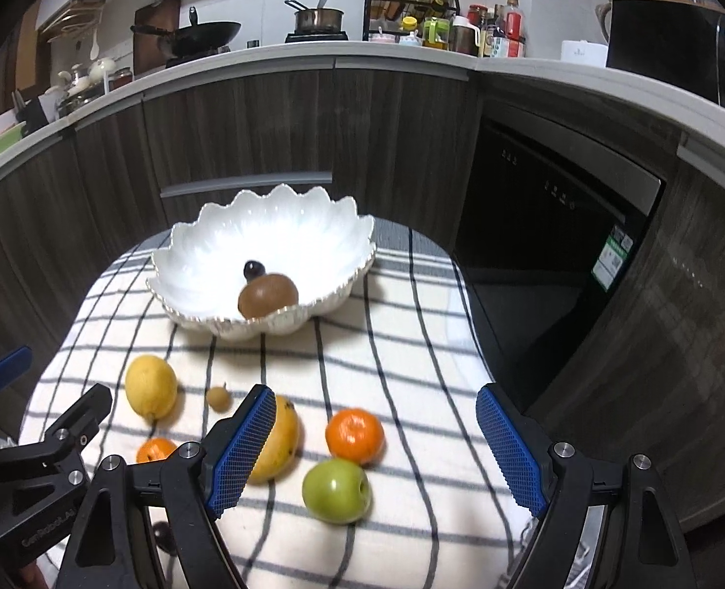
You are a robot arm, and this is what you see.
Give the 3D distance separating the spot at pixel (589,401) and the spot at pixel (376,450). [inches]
14.2 inches
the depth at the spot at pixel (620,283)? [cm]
29.3 centimeters
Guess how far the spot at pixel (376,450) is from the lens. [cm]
20.4 centimeters
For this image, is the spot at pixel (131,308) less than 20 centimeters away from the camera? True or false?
false
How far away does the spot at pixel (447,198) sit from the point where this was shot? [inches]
35.2 inches
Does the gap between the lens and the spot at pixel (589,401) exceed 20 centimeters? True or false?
true
